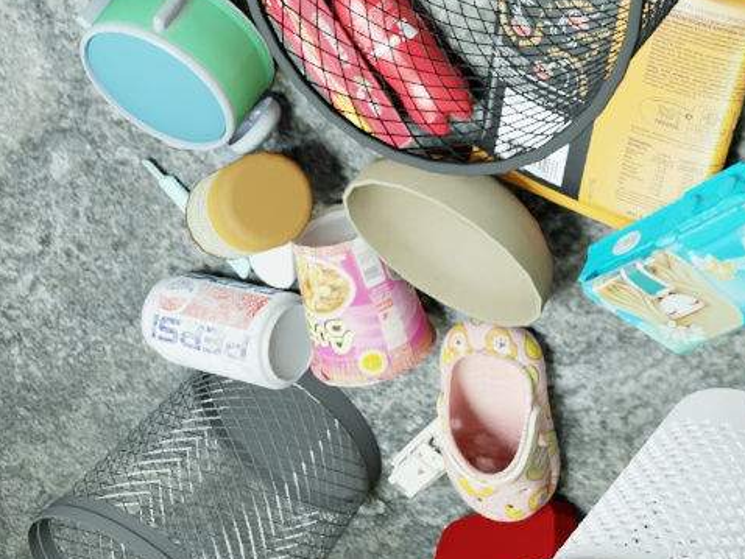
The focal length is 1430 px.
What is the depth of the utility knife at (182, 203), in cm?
115.6
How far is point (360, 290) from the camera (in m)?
0.994
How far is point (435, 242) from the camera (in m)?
0.923
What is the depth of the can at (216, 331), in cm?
117.4
